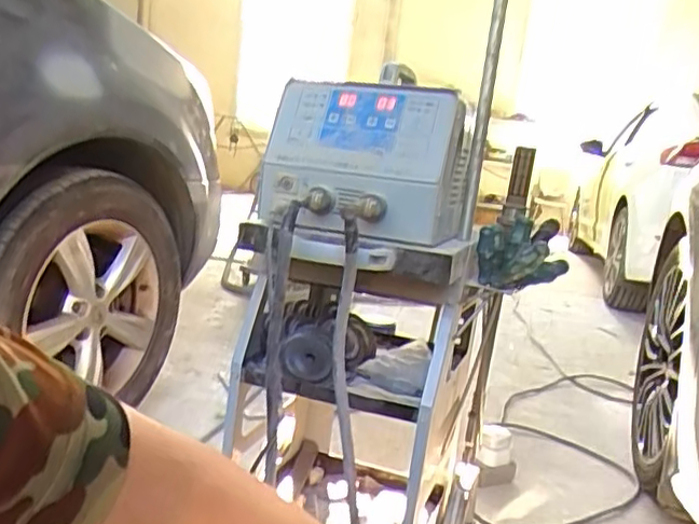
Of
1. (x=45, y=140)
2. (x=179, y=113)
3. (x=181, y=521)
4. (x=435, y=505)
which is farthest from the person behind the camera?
(x=179, y=113)

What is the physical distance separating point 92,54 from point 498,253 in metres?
1.096

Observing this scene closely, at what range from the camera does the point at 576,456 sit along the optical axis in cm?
177.9

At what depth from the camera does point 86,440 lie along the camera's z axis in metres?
0.233

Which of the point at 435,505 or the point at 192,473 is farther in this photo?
the point at 435,505

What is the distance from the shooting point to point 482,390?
104.8 centimetres

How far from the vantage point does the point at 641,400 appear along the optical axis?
180.0cm

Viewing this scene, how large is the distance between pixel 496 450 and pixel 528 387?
2.195ft

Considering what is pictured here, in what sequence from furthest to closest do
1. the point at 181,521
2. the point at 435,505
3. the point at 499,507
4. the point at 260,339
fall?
the point at 499,507 > the point at 435,505 > the point at 260,339 > the point at 181,521

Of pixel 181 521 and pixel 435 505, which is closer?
pixel 181 521

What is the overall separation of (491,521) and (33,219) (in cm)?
112.9

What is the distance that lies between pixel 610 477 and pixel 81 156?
1.481 meters

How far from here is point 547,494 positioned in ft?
5.090

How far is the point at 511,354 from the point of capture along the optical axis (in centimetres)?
252.8

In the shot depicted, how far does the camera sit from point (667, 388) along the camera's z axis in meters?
1.597

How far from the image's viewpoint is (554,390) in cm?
220.4

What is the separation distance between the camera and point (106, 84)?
1.482 m

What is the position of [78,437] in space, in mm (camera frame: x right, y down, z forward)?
(-94, 61, 231)

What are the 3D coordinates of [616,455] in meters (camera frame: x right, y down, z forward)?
(0.709, 0.514, 1.777)

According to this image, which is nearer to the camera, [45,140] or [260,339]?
[260,339]

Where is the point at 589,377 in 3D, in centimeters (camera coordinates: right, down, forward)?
(80.1, 38.7, 223.4)

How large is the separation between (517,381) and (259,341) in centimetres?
143.4
